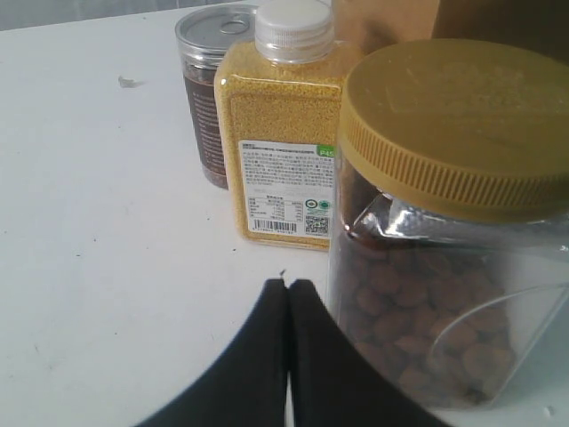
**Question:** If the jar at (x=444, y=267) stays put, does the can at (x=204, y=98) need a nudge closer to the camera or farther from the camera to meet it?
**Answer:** closer

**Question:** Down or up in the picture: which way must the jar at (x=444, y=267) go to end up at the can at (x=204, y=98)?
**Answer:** up

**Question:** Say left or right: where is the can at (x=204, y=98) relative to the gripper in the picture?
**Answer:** left

